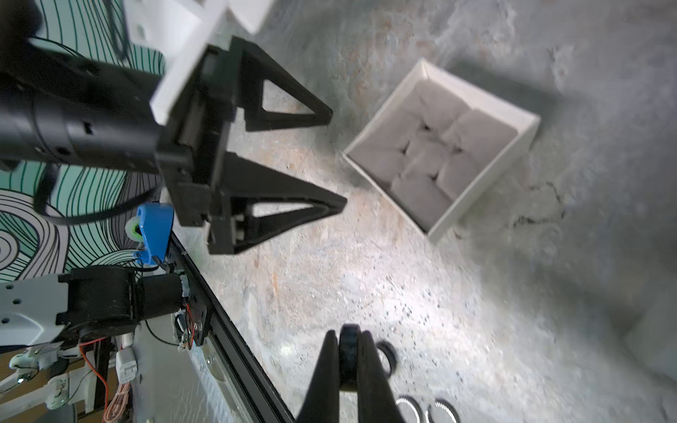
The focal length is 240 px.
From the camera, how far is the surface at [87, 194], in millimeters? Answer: Approximately 511 millimeters.
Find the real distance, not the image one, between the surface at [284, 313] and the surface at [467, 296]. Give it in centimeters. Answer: Somewhere around 18.1 centimeters.
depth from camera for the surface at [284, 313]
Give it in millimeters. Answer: Roughly 251 millimeters from the viewpoint.
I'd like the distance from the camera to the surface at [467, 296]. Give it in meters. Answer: Approximately 0.147 meters.
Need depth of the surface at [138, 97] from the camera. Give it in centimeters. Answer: 12.6 centimeters from the camera.
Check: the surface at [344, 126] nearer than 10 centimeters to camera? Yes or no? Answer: No
